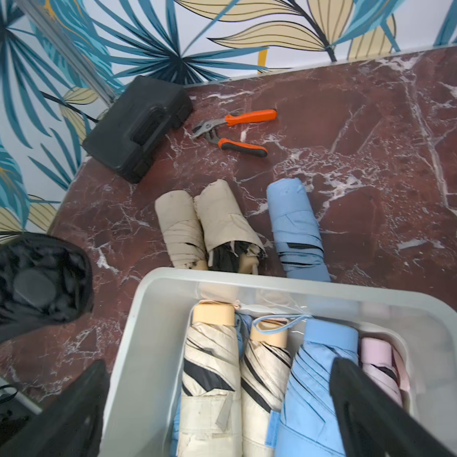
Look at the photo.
Q: Give the depth of the storage box at (154, 317) relative to the camera. Use mm.
A: approximately 299 mm
Q: If I wanted my jaws lined up with the storage box at (154, 317), how far would I slide sideways (mm)?
A: left by 79 mm
